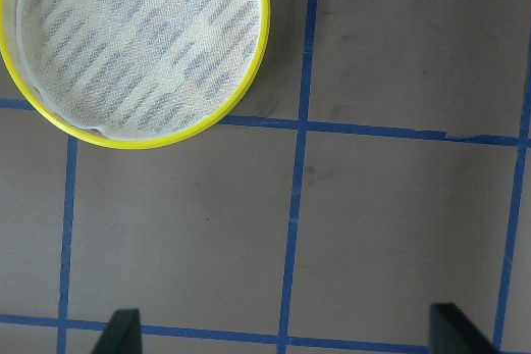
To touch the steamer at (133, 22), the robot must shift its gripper 11.1 centimetres left, 13.8 centimetres up and 26.2 centimetres forward.
